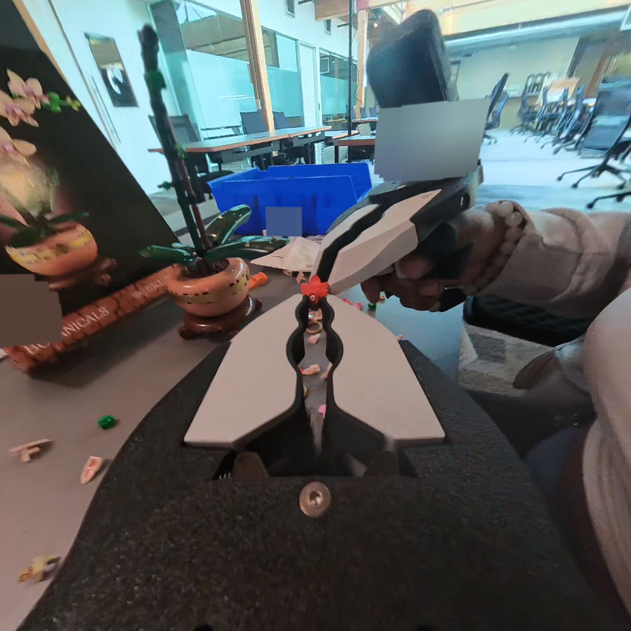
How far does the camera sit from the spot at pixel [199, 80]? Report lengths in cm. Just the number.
435.0
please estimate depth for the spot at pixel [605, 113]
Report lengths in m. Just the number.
2.877
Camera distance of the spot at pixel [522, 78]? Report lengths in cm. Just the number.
478.4
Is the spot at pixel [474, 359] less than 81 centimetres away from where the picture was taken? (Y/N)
N
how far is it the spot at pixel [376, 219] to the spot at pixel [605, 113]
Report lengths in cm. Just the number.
464.4
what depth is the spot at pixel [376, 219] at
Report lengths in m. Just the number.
0.175
